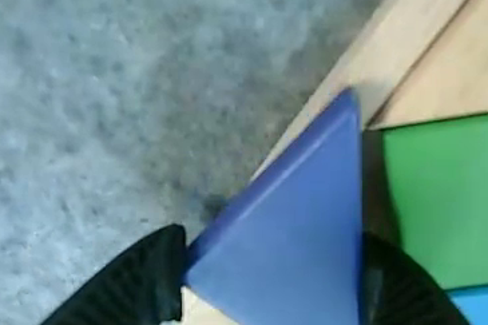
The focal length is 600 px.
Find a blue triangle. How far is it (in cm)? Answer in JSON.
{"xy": [276, 264], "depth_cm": 11.0}
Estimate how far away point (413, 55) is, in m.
0.101
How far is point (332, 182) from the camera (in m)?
0.103
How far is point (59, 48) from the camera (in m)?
0.110
